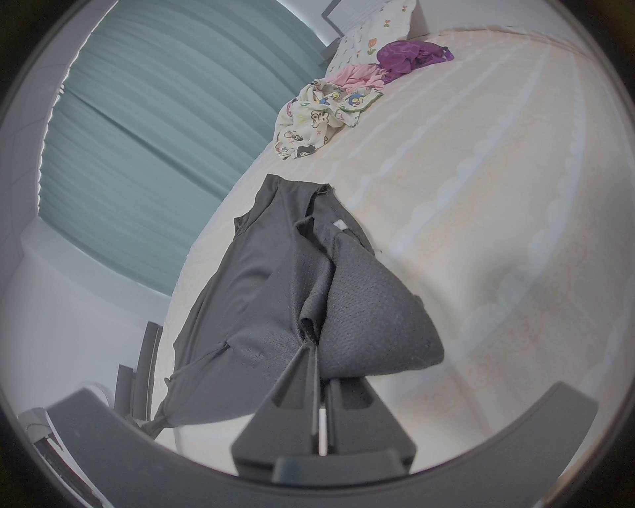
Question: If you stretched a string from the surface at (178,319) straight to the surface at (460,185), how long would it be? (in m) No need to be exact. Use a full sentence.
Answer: From the surface at (178,319) to the surface at (460,185) it is 0.81 m.

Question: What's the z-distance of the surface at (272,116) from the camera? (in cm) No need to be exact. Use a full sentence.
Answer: The surface at (272,116) has a depth from the camera of 115 cm.

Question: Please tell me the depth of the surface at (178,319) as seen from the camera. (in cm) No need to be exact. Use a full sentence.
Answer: The surface at (178,319) has a depth from the camera of 51 cm.

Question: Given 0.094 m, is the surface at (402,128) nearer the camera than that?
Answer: No

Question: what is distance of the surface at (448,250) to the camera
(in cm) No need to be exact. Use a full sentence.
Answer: The range from the camera to the surface at (448,250) is 9 cm.

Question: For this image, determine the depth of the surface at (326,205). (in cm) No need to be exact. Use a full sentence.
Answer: The surface at (326,205) has a depth from the camera of 19 cm.

